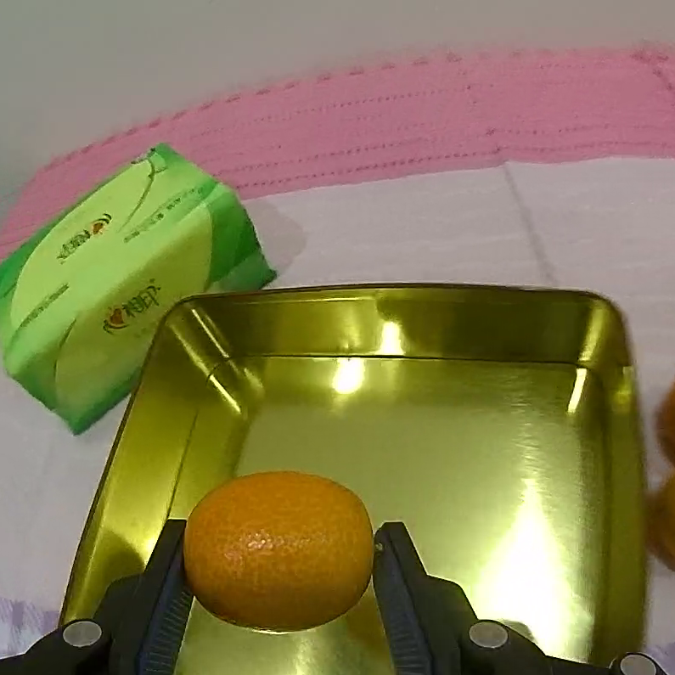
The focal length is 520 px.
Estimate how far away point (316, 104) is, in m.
0.34
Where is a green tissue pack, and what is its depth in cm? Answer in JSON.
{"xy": [128, 283], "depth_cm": 21.6}
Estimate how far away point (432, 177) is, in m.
0.27
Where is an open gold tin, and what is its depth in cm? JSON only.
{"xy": [612, 419], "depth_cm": 15.5}
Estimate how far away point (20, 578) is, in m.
0.23
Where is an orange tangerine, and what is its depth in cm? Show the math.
Location: (278, 550)
Edges: (183, 551), (374, 551)
Span in the image = 374 − 183 = 191 px
Real span ≈ 3.9 cm
Depth = focal length × real span ÷ span in the image = 520 × 3.9 ÷ 191 = 10.6 cm
